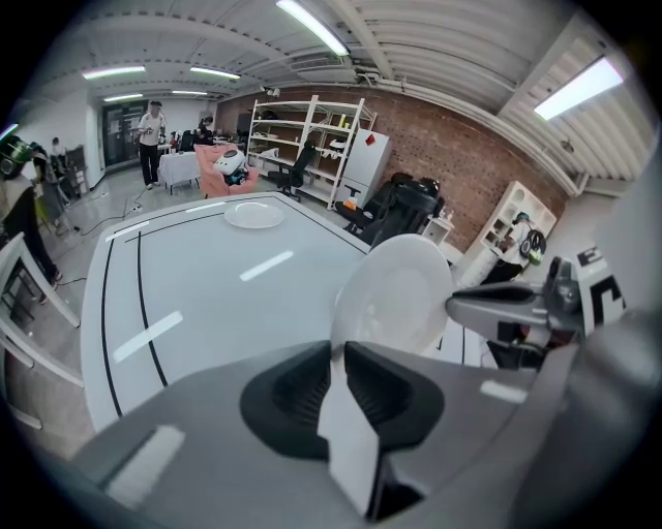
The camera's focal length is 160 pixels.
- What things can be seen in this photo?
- White plates, a white table with black lines, gripper jaws, a pink armchair, black office chairs, shelves, people and ceiling lights.
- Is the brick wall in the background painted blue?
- No, it's reddish-brown.
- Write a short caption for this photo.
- A robot gripper's wide-angle view over a white table in a workshop-like room with a brick wall.
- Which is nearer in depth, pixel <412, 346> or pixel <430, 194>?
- Pixel <412, 346>
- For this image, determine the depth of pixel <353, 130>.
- Around 1.988 m
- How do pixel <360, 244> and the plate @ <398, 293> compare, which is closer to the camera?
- The plate @ <398, 293>
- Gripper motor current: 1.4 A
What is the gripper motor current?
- 1.4 A
